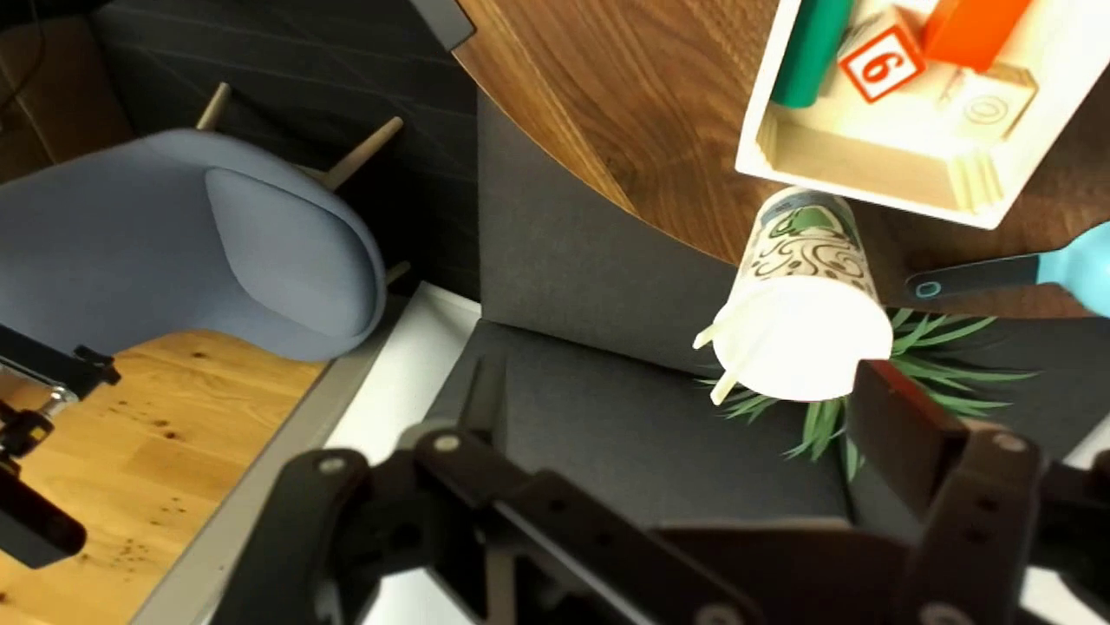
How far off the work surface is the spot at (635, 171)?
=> Roughly 0 mm
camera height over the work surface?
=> Roughly 371 mm
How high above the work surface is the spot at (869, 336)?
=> Roughly 114 mm
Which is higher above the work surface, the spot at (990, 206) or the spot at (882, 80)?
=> The spot at (990, 206)
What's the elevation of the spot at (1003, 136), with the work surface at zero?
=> Roughly 24 mm
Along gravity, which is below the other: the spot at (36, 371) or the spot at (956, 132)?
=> The spot at (956, 132)
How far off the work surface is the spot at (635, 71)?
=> Roughly 0 mm
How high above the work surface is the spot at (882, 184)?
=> Roughly 48 mm
